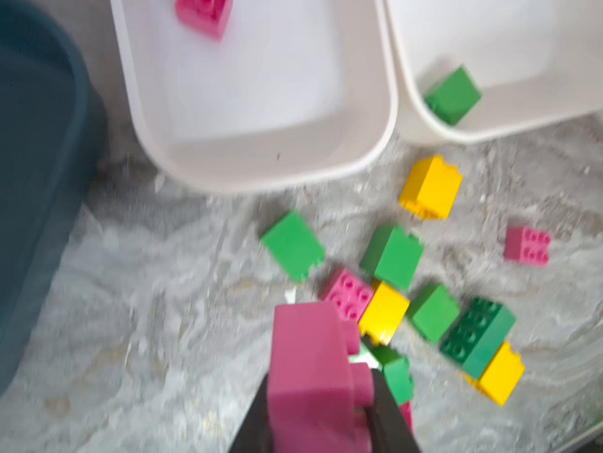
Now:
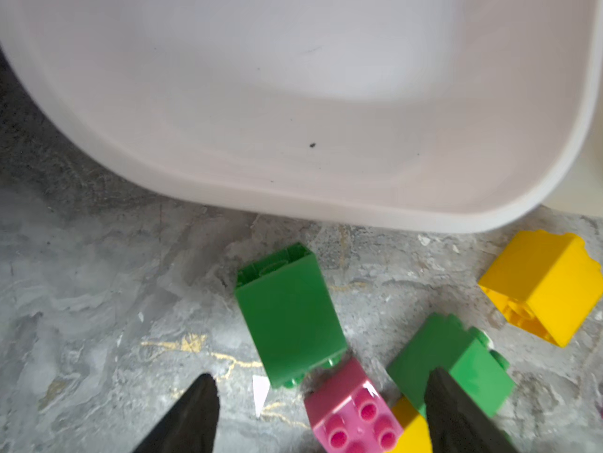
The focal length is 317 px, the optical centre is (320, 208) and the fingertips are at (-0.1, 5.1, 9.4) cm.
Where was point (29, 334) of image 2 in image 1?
[162, 303]
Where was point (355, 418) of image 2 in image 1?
[343, 292]
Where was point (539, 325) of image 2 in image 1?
[431, 212]
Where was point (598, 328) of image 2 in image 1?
[485, 205]
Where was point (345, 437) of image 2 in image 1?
[340, 302]
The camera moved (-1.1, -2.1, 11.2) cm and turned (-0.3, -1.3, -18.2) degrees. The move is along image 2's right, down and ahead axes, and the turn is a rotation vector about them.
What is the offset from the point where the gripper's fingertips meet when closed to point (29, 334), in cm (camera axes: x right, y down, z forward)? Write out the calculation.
Match in image 1: (162, 303)
Lens distortion: small
Without the rotation = (162, 303) rotated by (0.3, 1.3, 18.2) degrees = (150, 248)
Shift in x = 150 - 29 = 121 px
Pixels from centre = 150 - 320 = -170 px
Depth = (focal length * move right - pixels from centre * move ahead) / shift = (317 * (-1.1) - (-170) * 11.2) / 121 = (-348.7 - (-1904)) / 121 = 1555.3 / 121 = 12.9 cm
Right of the camera: about -11.9 cm
Down from the camera: about 4.8 cm
Offset = (right, down, depth) - fingertips = (-11.9, 4.8, 12.9) - (-0.1, 5.1, 9.4) = (-11.8, -0.3, 3.5) cm
Between the fingers? no
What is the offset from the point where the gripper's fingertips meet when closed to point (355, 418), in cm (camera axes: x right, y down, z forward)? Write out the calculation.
Match in image 1: (343, 292)
Lens distortion: small
Without the rotation = (343, 292) rotated by (0.3, 1.3, 18.2) degrees = (323, 294)
Shift in y = 294 - 418 = -124 px
Pixels from centre = 294 - 208 = 86 px
Depth = (focal length * move down - pixels from centre * move ahead) / shift = (317 * (-2.1) - 86 * 11.2) / (-124) = (-665.7 - 963.2) / (-124) = -1628.9 / (-124) = 13.1 cm
Right of the camera: about 1.4 cm
Down from the camera: about 8.1 cm
Offset = (right, down, depth) - fingertips = (1.4, 8.1, 13.1) - (-0.1, 5.1, 9.4) = (1.5, 3.0, 3.7) cm
Between the fingers? no
